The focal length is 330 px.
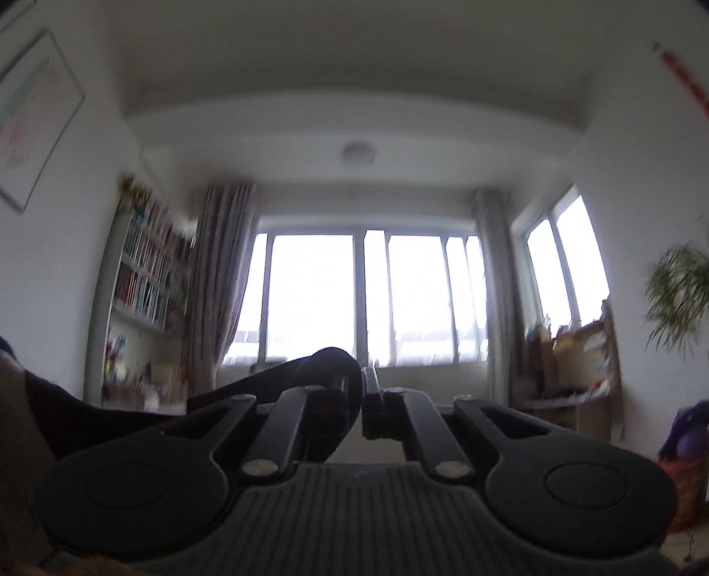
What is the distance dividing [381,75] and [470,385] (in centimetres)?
230.4

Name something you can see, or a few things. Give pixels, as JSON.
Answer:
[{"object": "plant", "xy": [678, 293]}]

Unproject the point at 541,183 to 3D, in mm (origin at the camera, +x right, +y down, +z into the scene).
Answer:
(1498, -895, 2253)

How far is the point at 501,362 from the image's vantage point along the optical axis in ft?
7.470

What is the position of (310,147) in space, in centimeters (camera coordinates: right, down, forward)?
(-34.8, -112.7, 234.5)

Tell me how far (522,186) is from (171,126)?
280.5 cm

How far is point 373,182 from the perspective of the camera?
9.183 feet

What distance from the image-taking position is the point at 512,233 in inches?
110.00

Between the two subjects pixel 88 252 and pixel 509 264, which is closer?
pixel 88 252

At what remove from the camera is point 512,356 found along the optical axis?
235.8 centimetres

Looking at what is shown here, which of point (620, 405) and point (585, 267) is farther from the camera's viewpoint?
point (585, 267)

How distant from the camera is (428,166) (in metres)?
2.573

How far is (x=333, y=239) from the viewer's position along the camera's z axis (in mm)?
2836

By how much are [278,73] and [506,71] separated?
1.414 meters

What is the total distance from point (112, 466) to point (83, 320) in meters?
1.818

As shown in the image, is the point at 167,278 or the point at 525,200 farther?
the point at 525,200

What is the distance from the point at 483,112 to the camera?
1.672 metres

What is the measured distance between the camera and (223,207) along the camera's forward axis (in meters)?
2.566
